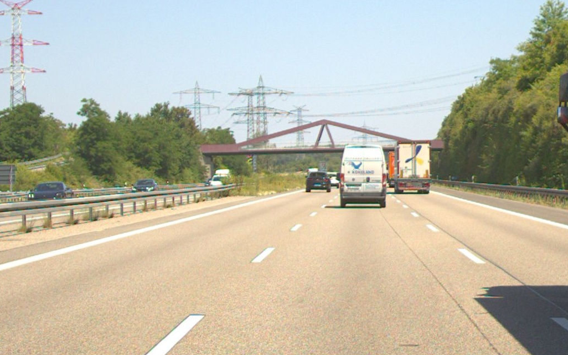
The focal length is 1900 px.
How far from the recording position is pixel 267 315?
20.0m

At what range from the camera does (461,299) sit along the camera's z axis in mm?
22856

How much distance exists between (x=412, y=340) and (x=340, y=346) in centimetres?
85

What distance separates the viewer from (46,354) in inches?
621

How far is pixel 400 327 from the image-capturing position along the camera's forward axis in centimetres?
1875

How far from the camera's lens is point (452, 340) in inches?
680

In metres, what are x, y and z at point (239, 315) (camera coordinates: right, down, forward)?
(-0.46, 1.44, 20.00)

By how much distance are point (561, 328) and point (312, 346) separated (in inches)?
125

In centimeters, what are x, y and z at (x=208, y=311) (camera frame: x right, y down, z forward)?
(-82, 145, 2071)

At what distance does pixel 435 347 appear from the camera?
54.5 ft

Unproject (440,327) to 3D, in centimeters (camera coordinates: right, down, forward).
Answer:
(156, 148, 1884)

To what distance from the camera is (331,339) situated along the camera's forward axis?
17391mm

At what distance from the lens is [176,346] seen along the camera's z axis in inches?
657

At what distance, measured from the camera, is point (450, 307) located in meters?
21.2
